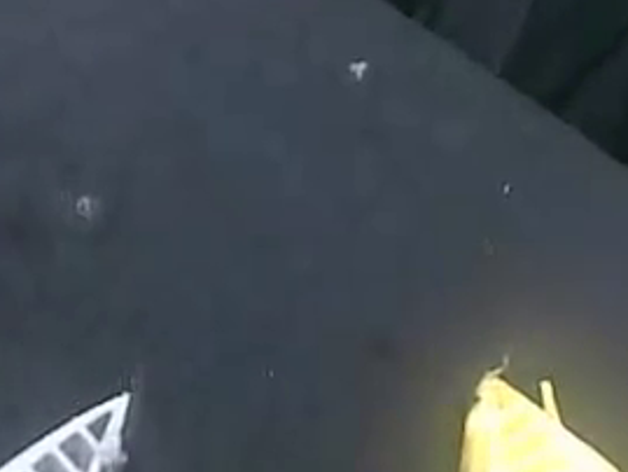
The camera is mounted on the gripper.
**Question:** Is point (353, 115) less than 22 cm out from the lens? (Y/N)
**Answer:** N

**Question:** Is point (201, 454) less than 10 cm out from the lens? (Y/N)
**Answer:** N

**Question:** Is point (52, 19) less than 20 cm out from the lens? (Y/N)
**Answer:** N

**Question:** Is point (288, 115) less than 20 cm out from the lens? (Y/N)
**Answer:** N

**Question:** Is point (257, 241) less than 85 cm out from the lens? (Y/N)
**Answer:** Y

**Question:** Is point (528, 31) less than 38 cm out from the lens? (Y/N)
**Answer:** N

